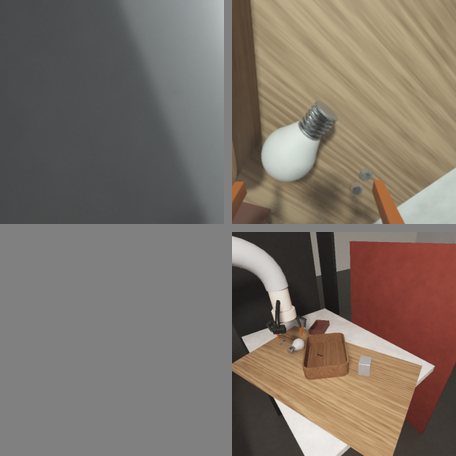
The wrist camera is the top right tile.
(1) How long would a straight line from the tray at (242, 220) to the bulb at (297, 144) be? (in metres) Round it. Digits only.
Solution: 0.15
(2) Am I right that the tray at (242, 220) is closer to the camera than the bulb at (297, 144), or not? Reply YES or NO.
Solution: NO
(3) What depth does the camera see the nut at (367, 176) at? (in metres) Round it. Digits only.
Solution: 0.20
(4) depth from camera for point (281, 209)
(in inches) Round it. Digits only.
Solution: 8
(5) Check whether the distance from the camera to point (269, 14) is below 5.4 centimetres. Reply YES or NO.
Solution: NO
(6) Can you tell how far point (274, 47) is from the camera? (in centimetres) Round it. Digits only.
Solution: 13
